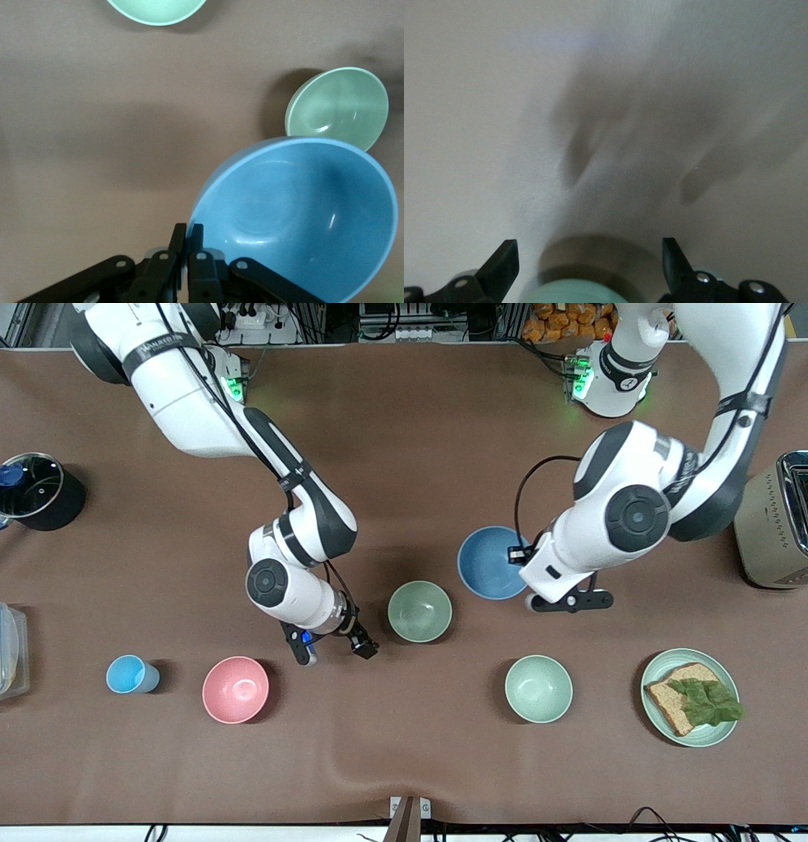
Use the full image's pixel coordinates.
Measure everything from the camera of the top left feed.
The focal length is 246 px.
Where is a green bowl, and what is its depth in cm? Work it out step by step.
Position in the image: (338, 107)
Endpoints: (293, 95), (388, 114)
Span in the image = √((388 − 293)² + (114 − 95)²) = 97 px
Actual span ≈ 13.1 cm
Distance from the camera = focal length × actual span ÷ span in the image = 246 × 13.1 ÷ 97 = 33.2 cm
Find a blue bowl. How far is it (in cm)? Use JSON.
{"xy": [303, 214], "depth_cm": 18.7}
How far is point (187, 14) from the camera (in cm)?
26.2
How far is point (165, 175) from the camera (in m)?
0.394
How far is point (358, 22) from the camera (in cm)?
32.3
